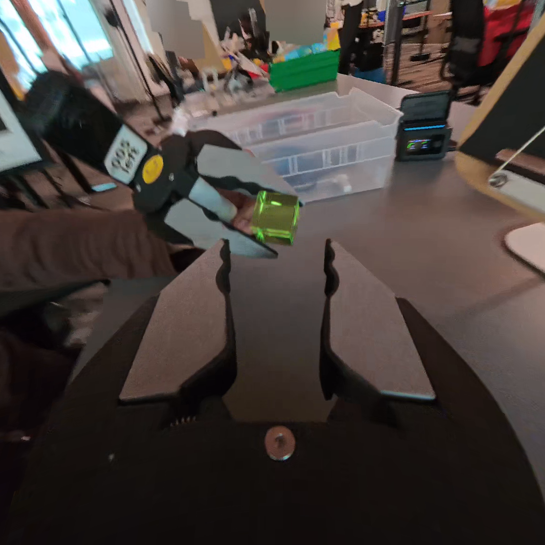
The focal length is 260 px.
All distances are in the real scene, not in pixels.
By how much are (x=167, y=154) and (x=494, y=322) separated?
0.308 metres

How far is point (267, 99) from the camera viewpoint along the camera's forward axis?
1011mm

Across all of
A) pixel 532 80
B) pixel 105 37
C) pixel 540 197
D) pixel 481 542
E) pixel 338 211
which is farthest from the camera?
pixel 105 37

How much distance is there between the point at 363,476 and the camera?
0.046 m

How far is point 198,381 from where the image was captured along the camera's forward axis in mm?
66

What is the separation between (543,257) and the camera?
240mm

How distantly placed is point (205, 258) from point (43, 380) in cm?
38.8

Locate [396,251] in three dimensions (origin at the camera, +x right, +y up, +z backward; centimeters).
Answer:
(14.1, 2.6, -28.9)

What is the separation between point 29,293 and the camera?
453 mm

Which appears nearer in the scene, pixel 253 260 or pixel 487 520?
pixel 487 520

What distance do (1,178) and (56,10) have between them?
21.001ft

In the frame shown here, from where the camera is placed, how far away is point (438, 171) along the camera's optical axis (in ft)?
1.294

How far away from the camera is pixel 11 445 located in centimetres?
27.9

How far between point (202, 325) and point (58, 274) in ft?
1.205

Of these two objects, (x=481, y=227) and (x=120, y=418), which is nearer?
(x=120, y=418)

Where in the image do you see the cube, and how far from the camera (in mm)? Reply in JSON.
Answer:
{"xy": [275, 217], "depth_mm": 156}

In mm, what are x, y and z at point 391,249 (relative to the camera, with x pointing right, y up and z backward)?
(136, 28, -292)

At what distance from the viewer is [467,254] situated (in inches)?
10.47
